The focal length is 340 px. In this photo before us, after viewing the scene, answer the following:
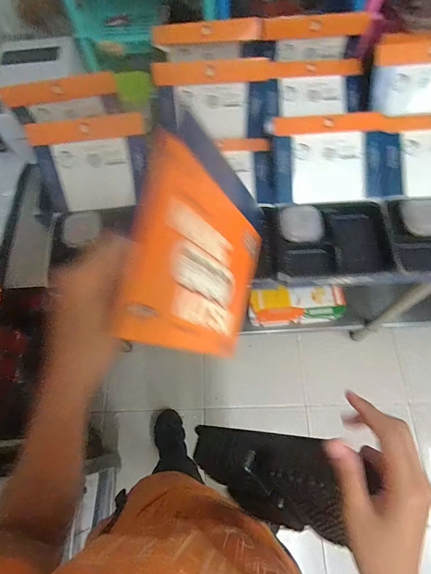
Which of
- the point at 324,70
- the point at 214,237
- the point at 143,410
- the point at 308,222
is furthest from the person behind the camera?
the point at 143,410

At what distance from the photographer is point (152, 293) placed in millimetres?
283

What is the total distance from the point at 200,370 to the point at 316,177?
857 mm

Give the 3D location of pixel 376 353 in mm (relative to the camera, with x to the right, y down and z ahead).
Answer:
(661, 272, 1379)

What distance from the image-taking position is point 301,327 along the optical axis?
1211mm

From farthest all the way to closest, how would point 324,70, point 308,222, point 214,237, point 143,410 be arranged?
1. point 143,410
2. point 324,70
3. point 308,222
4. point 214,237

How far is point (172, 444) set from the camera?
125.9 cm

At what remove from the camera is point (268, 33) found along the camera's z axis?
2.281ft

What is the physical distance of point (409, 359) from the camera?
1.340 metres

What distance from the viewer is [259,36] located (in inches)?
27.46

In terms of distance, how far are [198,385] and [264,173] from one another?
86.4cm

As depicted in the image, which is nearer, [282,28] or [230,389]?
[282,28]

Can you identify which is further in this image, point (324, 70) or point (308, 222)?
point (324, 70)

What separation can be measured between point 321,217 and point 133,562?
2.005ft

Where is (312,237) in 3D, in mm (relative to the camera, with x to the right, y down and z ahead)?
(194, -100, 669)

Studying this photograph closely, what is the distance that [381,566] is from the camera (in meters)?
0.254

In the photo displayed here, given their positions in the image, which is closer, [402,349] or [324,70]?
[324,70]

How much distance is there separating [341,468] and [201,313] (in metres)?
0.183

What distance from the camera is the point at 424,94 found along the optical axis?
705 millimetres

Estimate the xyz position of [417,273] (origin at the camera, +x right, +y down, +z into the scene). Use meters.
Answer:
(0.384, -0.025, 0.636)

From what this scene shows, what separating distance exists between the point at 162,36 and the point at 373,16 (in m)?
0.429

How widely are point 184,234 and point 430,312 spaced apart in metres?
1.380

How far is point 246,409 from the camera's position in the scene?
1.302 m
